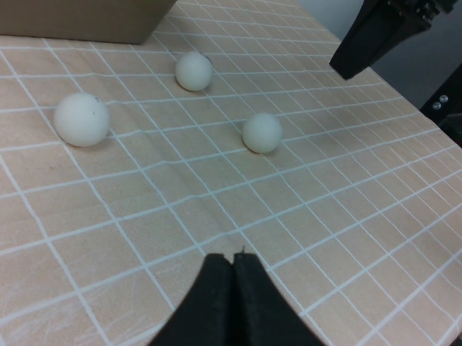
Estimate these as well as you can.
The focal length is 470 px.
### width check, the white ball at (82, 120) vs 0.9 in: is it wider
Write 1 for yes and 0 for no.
1

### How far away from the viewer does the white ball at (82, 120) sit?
12.8 in

